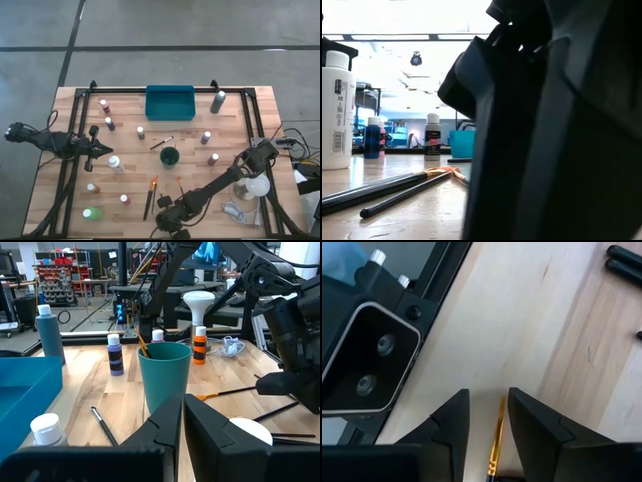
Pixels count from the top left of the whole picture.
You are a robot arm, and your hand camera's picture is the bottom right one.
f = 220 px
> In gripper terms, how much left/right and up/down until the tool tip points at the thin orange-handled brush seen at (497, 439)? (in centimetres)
0.1 cm right, then 1.2 cm down.
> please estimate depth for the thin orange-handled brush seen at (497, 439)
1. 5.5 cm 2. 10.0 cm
2
